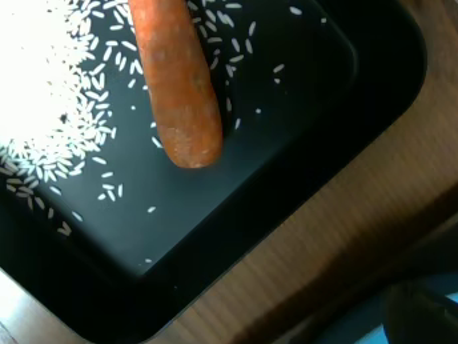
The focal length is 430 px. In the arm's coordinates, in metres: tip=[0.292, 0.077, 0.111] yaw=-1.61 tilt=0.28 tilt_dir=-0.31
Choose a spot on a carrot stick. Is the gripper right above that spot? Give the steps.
Carrot stick: at (185, 111)
Spot straight below the gripper: (161, 176)
Offset right in the picture ≈ 0.010 m
Offset up in the picture ≈ 0.034 m
Picture right, in the arm's axes = (cos(yaw), sin(yaw)) = (cos(-1.61), sin(-1.61)) = (-0.039, -0.999)
Picture up, in the arm's axes = (-sin(yaw), cos(yaw)) = (0.999, -0.039)
Move = offset right · picture right + offset up · picture up = 0.010 · (-0.039, -0.999) + 0.034 · (0.999, -0.039) = (0.034, -0.011) m
New position = tip + move = (0.292, 0.077) + (0.034, -0.011) = (0.326, 0.066) m
Distance to move = √(0.034² + (-0.011)²) = 0.036 m
Lined up (within 0.02 m)? 0.036 ≥ 0.02, so no
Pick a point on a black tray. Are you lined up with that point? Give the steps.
Black tray: at (117, 294)
Spot straight below the gripper: (161, 176)
Offset right in the picture ≈ -0.022 m
Offset up in the picture ≈ -0.061 m
Picture right, in the arm's axes = (cos(yaw), sin(yaw)) = (cos(-1.61), sin(-1.61)) = (-0.039, -0.999)
Picture up, in the arm's axes = (-sin(yaw), cos(yaw)) = (0.999, -0.039)
Move = offset right · picture right + offset up · picture up = -0.022 · (-0.039, -0.999) + (-0.061) · (0.999, -0.039) = (-0.060, 0.024) m
New position = tip + move = (0.292, 0.077) + (-0.060, 0.024) = (0.232, 0.101) m
Distance to move = √((-0.060)² + 0.024²) = 0.065 m
Lined up (within 0.02 m)? 0.065 ≥ 0.02, so no
